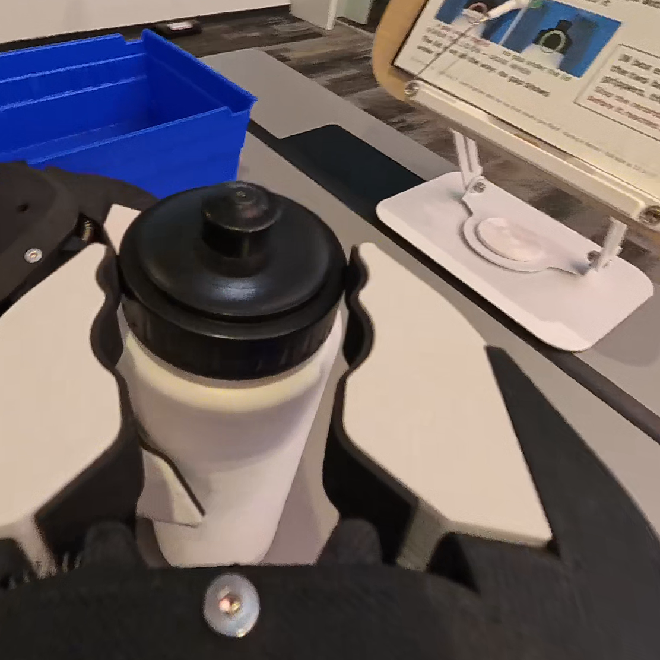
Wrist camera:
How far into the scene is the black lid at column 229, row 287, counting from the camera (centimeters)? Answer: roughly 11.6 centimeters
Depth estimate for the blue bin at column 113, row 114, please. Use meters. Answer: roughly 0.513 meters
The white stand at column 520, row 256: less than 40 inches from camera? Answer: yes
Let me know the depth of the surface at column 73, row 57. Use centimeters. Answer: roughly 44.6 centimeters
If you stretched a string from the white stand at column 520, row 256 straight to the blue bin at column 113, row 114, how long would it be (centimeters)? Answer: roughly 47.5 centimeters
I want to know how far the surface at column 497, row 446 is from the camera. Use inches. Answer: roughly 3.2 inches
